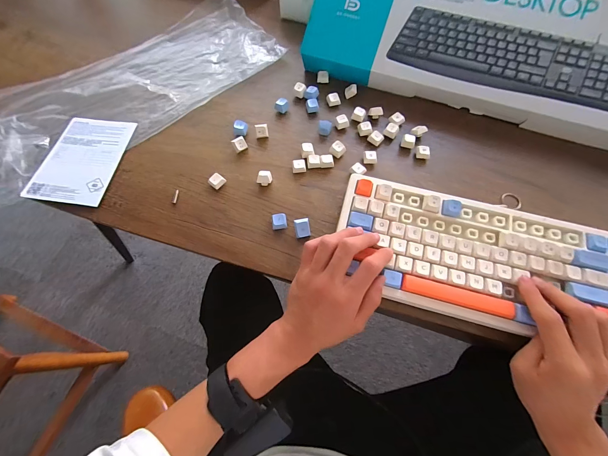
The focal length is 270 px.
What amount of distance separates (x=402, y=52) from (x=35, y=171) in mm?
534

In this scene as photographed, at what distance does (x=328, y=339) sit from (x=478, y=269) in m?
0.180

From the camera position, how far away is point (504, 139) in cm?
39.1

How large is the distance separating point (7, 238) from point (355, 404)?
4.625 feet

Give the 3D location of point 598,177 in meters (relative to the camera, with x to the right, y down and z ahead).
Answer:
(0.422, -0.073, 0.386)

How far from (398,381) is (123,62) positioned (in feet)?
3.735

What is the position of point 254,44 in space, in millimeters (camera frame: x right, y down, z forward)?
(-84, -314, 465)

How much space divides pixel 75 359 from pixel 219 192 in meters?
0.728

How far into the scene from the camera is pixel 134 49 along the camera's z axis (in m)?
0.472

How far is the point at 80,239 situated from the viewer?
1.106 meters

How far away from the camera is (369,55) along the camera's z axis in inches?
15.67

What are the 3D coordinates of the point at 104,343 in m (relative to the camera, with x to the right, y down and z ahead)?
(-0.696, 0.403, 0.960)

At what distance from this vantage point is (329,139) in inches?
15.82

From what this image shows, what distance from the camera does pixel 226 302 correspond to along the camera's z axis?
55.2cm

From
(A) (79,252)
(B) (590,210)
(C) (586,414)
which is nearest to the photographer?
(C) (586,414)

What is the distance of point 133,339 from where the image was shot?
97.2 centimetres

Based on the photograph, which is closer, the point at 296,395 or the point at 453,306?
the point at 453,306

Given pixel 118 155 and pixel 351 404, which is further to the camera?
pixel 351 404

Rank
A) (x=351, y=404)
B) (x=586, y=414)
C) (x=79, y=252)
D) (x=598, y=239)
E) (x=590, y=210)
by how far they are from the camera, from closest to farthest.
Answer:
(x=586, y=414), (x=598, y=239), (x=590, y=210), (x=351, y=404), (x=79, y=252)

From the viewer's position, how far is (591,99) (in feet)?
1.161

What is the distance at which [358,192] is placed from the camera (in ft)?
1.087

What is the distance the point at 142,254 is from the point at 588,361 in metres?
1.223
